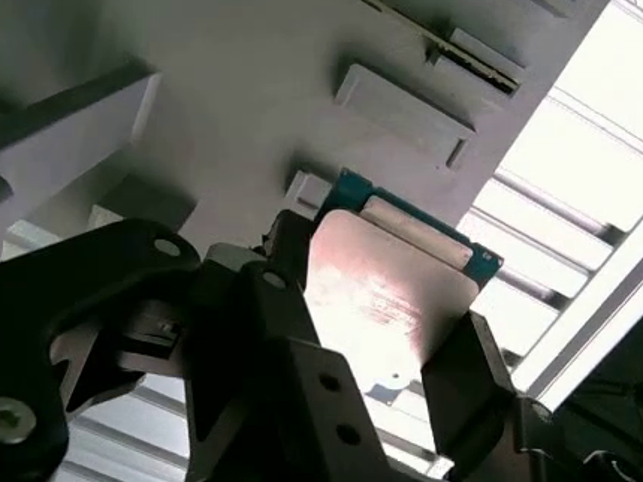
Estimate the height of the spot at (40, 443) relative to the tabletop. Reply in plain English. Measured up from the tabletop, the spot at (40, 443) is at 21.1 centimeters.
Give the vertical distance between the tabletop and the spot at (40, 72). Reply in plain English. Measured up from the tabletop, the spot at (40, 72) is at 0.0 centimeters.
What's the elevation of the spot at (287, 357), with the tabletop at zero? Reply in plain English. Relative to the tabletop, the height of the spot at (287, 357) is 18.6 centimeters.
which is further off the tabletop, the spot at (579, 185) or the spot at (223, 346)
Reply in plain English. The one that's higher is the spot at (223, 346).
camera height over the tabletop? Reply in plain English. The lens's height over the tabletop is 25.6 centimeters.
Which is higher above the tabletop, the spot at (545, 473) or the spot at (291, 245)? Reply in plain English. The one that's higher is the spot at (545, 473).
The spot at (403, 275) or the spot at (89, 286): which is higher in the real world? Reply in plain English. The one that's higher is the spot at (89, 286).
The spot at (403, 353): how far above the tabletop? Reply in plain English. The spot at (403, 353) is 13.2 centimeters above the tabletop.
